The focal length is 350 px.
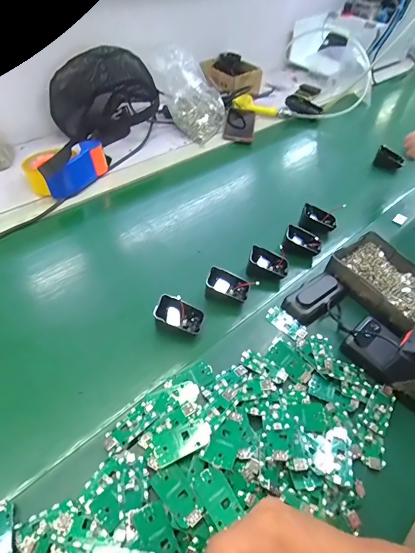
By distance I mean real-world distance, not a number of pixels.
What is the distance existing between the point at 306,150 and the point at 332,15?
0.692m

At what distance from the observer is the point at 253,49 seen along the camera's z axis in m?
1.211

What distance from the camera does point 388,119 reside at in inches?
59.24

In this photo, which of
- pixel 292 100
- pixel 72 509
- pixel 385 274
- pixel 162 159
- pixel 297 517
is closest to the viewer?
pixel 297 517

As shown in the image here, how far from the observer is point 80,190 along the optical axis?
2.374 ft

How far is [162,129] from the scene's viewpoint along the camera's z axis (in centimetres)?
91.6

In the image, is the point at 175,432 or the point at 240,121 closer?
the point at 175,432

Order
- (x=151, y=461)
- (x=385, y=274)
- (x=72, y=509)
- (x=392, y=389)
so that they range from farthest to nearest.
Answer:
(x=385, y=274), (x=392, y=389), (x=151, y=461), (x=72, y=509)

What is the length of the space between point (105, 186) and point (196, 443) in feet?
1.864

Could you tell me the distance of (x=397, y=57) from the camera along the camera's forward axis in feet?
5.233

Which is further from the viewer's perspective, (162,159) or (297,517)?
(162,159)

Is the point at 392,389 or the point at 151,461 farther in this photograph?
the point at 392,389

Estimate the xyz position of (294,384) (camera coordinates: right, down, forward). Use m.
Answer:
(0.115, 0.142, 0.463)

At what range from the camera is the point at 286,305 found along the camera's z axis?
21.10 inches

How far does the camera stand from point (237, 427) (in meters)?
0.397

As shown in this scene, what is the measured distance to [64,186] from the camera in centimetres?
68.4

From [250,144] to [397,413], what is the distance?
736 mm

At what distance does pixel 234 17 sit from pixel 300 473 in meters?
1.292

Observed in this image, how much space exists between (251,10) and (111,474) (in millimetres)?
1306

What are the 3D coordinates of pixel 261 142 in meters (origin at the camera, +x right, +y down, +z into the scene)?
(0.148, -0.370, 0.975)

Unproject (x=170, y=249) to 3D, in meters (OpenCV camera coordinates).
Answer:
(-0.071, -0.053, 0.675)

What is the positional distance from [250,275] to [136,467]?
0.330m

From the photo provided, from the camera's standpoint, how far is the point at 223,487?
1.167 feet
